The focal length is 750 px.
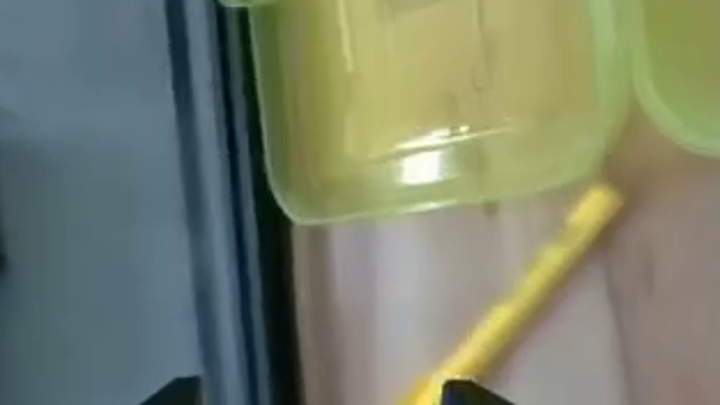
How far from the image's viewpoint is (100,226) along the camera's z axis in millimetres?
1958

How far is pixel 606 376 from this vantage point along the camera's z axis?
0.228m

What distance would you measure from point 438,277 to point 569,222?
0.052 m

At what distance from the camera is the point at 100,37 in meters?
1.919

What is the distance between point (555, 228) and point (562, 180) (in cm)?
1.5

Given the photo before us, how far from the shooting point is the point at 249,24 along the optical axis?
301mm

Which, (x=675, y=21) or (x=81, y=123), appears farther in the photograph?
(x=81, y=123)

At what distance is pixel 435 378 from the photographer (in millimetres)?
261

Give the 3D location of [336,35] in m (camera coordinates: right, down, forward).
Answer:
(-0.010, -0.063, 0.292)

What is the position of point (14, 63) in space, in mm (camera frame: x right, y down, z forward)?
(-1064, -434, 2224)

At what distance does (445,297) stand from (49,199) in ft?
6.879

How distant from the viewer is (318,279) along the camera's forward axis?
302 millimetres

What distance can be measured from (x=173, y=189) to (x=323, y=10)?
151.7 centimetres

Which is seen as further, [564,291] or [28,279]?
[28,279]

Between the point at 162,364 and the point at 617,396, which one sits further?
the point at 162,364

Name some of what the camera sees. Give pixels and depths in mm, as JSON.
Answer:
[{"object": "lid", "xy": [433, 21], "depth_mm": 264}, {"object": "yellow pen", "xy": [491, 330], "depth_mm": 247}]

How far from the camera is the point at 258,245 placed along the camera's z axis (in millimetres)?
302

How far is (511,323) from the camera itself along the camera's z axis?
9.57 inches
